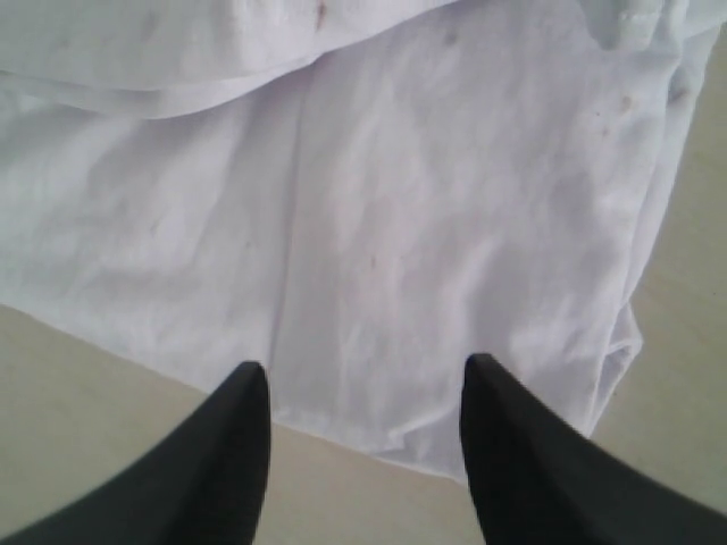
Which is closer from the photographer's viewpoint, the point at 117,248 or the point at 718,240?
the point at 718,240

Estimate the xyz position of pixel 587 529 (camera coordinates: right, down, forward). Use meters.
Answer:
(0.024, 0.030, 0.061)

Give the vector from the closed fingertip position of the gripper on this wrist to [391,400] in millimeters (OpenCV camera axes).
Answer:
(9, 19, 75)

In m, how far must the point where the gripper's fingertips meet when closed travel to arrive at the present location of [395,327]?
0.077

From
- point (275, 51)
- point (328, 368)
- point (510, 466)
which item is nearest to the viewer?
point (510, 466)

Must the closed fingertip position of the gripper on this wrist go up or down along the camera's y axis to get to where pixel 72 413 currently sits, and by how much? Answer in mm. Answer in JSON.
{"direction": "down", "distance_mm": 38}

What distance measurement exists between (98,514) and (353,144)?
0.147 meters

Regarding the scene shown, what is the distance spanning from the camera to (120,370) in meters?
0.238

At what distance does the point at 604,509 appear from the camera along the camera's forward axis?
0.065 metres

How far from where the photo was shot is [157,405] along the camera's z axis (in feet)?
0.769

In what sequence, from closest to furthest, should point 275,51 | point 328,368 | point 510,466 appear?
point 510,466 < point 275,51 < point 328,368

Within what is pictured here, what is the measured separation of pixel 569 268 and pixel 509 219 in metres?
0.024

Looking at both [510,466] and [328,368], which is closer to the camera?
[510,466]

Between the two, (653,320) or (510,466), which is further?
(653,320)

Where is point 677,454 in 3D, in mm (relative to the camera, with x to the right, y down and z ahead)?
(102, 67, 182)

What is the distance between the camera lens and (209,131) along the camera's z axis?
21.4 cm

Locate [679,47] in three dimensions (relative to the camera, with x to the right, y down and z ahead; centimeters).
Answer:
(8.9, -5.7, 15.9)

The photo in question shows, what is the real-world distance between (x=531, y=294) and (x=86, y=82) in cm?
17.2

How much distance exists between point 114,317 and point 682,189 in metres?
0.213

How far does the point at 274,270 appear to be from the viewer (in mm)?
210

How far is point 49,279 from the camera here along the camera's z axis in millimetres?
233

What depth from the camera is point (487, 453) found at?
0.100 meters

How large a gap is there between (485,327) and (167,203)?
5.10 inches

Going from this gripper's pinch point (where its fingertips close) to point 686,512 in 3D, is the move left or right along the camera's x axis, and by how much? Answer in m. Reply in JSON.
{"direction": "right", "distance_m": 0.035}

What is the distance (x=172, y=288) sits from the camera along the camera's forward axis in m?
0.222

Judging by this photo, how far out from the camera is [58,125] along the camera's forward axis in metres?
0.228

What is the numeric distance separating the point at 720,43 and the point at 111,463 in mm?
276
